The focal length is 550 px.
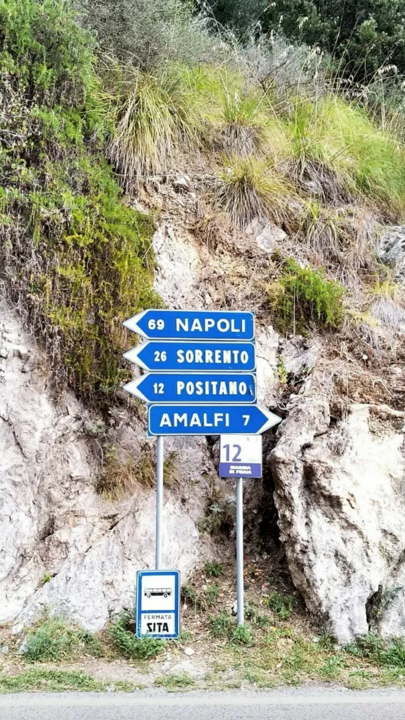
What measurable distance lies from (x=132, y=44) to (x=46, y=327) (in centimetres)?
552

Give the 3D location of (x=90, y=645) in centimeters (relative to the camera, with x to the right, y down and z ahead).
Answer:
(-100, 255, 490)

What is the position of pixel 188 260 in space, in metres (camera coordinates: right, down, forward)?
(-0.19, -1.34, 7.42)

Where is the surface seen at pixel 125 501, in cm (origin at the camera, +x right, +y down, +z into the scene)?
(-83, 152, 591)

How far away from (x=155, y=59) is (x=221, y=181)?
2.59 metres

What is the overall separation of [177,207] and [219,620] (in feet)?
17.4

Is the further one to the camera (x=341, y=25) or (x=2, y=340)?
(x=341, y=25)

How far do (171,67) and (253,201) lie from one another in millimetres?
2710

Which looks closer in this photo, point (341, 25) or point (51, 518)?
point (51, 518)

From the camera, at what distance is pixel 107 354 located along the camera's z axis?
634 centimetres

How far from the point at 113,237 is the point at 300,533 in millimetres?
4014

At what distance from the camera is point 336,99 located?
10.1m

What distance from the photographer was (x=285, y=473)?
566 cm

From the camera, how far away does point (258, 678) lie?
449 cm

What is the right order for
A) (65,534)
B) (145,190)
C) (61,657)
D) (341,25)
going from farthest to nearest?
(341,25)
(145,190)
(65,534)
(61,657)

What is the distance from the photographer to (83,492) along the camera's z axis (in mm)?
5866

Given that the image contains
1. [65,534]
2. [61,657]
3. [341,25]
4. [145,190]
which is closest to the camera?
[61,657]

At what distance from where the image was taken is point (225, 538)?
6.18 m

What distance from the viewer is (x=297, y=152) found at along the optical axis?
354 inches

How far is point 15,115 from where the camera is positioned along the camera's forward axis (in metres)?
6.54

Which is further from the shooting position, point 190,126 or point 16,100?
point 190,126

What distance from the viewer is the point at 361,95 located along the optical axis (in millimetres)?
10162

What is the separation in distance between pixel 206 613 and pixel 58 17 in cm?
739
